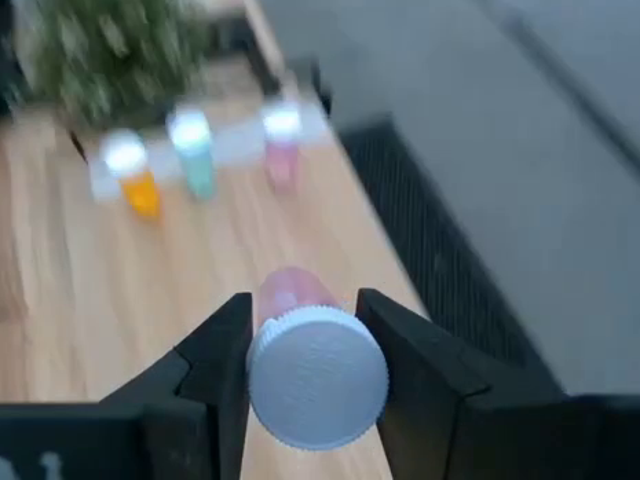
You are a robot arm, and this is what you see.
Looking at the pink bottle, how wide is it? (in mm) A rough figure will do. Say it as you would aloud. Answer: Twenty-nine millimetres
